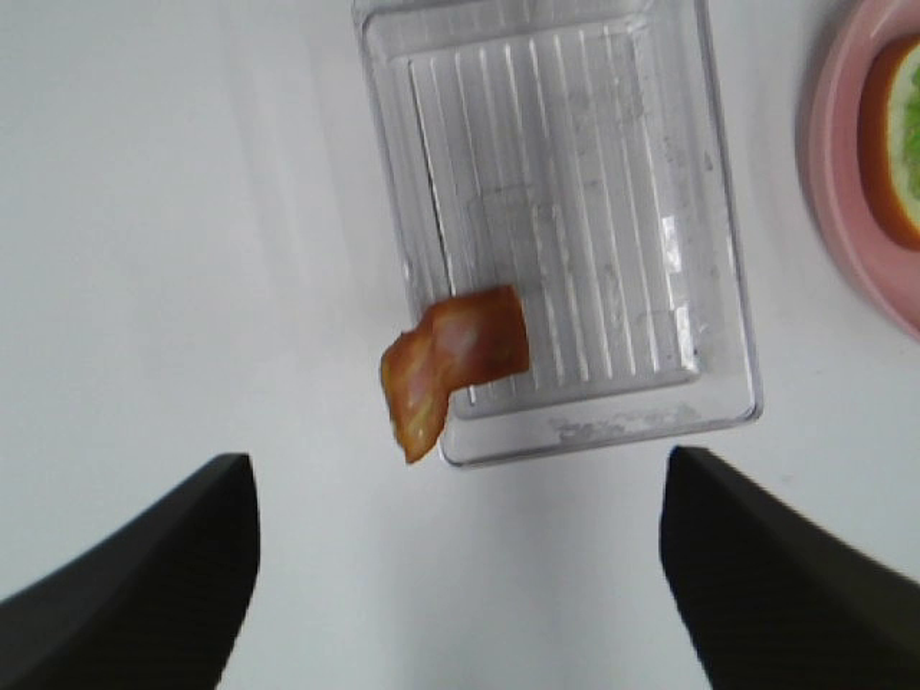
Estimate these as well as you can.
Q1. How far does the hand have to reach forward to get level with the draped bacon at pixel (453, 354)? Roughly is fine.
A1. Around 8 in forward.

